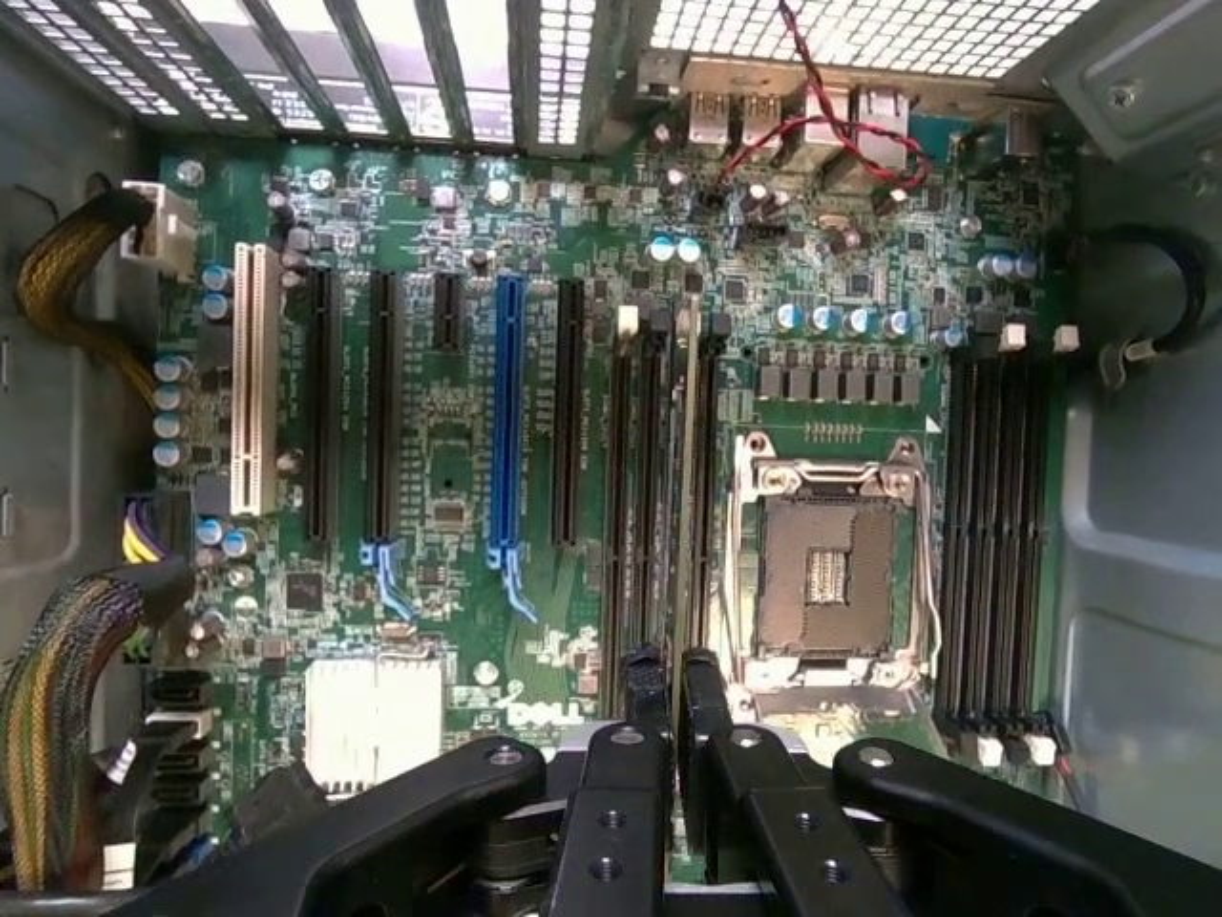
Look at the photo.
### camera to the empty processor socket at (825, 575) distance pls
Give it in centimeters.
27.2 cm.

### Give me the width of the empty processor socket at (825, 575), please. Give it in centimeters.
4.9 cm.

